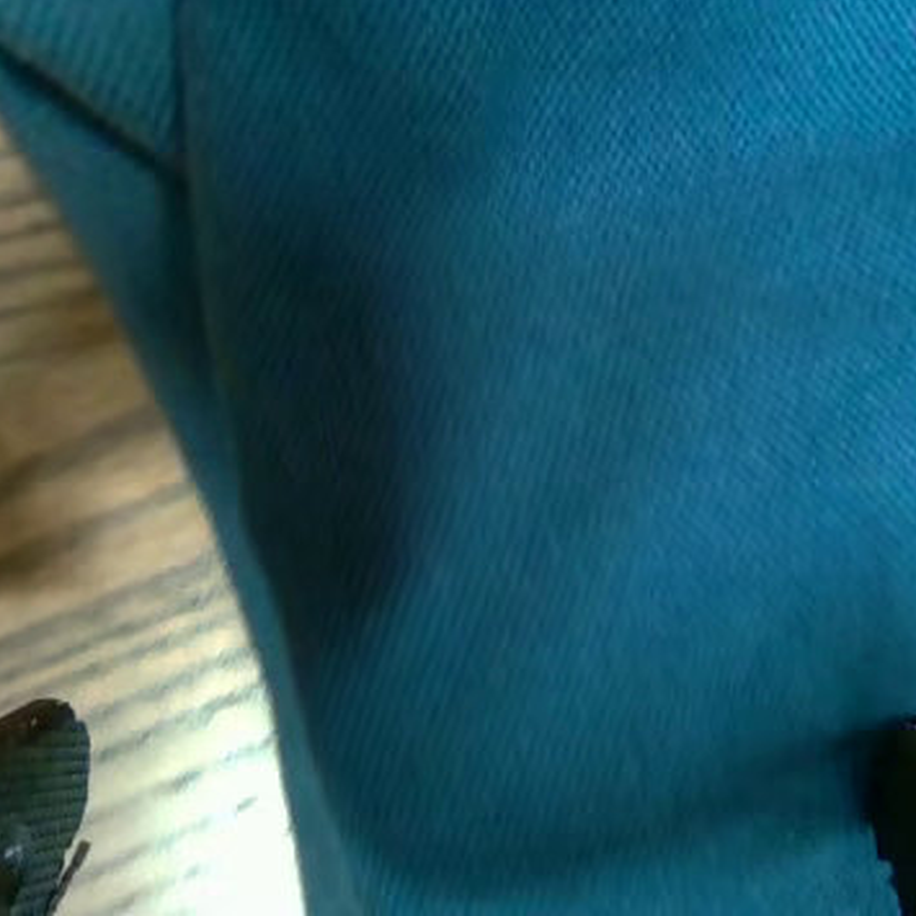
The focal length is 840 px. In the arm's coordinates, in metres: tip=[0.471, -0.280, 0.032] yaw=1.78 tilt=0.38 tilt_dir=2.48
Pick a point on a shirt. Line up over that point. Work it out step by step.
Shirt: pixel (692, 375)
Spot straight below the gripper: (479, 750)
Offset right in the picture ≈ 0.021 m
Offset up in the picture ≈ 0.043 m
Picture right, in the arm's axes = (cos(yaw), sin(yaw)) = (cos(1.78), sin(1.78)) = (-0.208, 0.978)
Picture up, in the arm's axes = (-sin(yaw), cos(yaw)) = (-0.978, -0.208)
Move = offset right * picture right + offset up * picture up = 0.021 * (-0.208, 0.978) + 0.043 * (-0.978, -0.208) = (-0.046, 0.012) m
Target = tip + move = (0.471, -0.280) + (-0.046, 0.012) = (0.425, -0.268) m
Length of the move = sqrt((-0.046)^2 + 0.012^2) = 0.048 m
Already lined up (within 0.02 m)? 0.048 >= 0.02, so no
